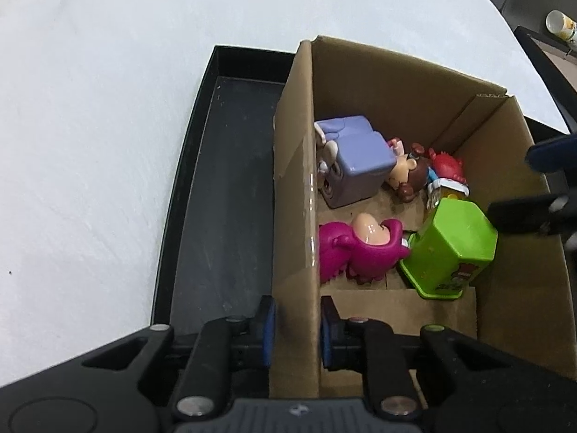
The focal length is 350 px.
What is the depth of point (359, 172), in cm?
19.1
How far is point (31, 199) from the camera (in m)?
0.208
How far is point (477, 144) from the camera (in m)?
0.227
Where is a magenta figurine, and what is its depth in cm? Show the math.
Pixel: (367, 247)
Opposite edges: (363, 213), (365, 282)
Span in the image = sqrt((365 - 363)^2 + (282 - 213)^2) = 69 px
Real span: about 4.0 cm
Distance = focal length * real span / span in the image = 350 * 4.0 / 69 = 20.3 cm
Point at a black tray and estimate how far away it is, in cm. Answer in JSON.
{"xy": [217, 245], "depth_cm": 22.1}
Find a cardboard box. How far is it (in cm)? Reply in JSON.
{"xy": [520, 310], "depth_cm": 17.6}
